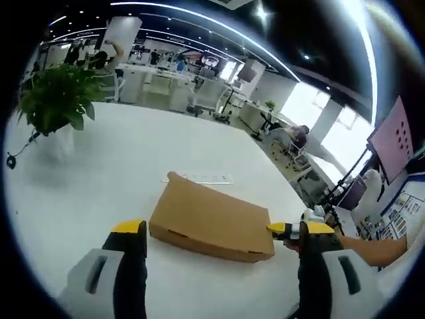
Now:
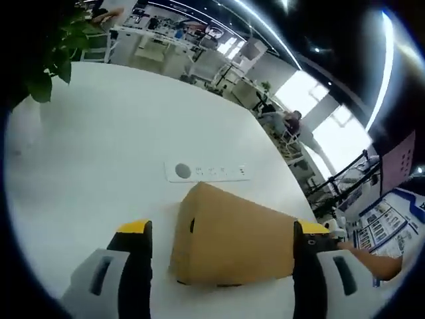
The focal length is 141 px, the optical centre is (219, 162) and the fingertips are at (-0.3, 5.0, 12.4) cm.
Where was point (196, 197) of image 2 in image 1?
[169, 189]
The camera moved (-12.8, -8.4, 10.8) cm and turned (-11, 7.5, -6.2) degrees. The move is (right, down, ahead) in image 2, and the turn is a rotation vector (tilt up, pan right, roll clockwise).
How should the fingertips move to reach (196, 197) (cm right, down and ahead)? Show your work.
In image 1: (169, 189)
Lens distortion: small
Corrected for the turn = (169, 189) rotated by (11, -7.5, 6.2) degrees = (147, 156)
Parallax in x = 147 - 196 = -49 px
Pixels from centre = 147 - 219 = -72 px
Depth = (focal length * move right - pixels from centre * move ahead) / parallax = (141 * (-12.8) - (-72) * 10.8) / (-49) = (-1804.8 - (-777.6)) / (-49) = -1027.2 / (-49) = 21.0 cm
Right of the camera: about -3.5 cm
Down from the camera: about 5.4 cm
From the fingertips = (right, down, depth) - fingertips = (-3.5, 5.4, 21.0) - (-0.3, 5.0, 12.4) = (-3.2, 0.4, 8.6) cm
Would the fingertips close on that exact spot? no
